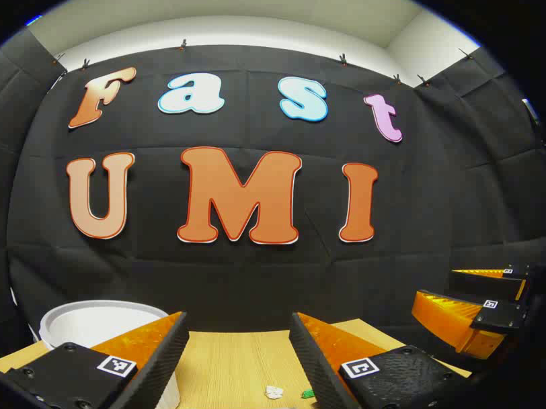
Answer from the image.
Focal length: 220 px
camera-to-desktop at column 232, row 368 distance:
32.6 centimetres
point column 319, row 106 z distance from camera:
62.3 centimetres
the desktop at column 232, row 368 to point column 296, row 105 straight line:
82.4 centimetres
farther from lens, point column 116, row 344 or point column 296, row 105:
point column 296, row 105
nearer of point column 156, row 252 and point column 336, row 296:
point column 156, row 252
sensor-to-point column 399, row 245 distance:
62.9 centimetres
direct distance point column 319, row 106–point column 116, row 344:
75.4 centimetres
